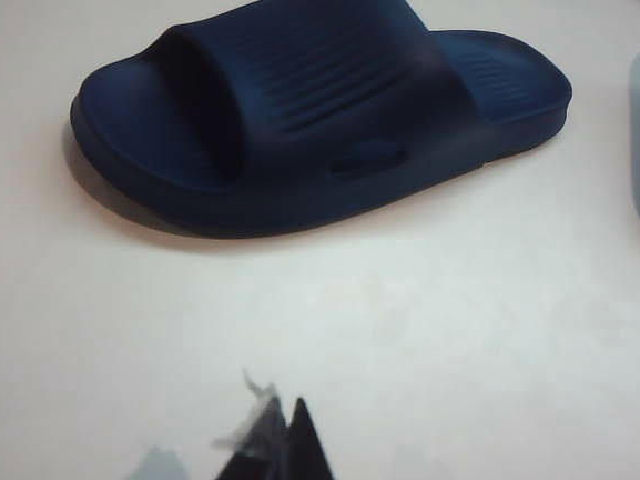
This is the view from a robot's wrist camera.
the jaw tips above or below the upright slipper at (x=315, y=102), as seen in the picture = below
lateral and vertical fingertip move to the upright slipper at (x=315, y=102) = 0.0 cm right; 2.1 cm up
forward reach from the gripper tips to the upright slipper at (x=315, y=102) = 13.4 cm
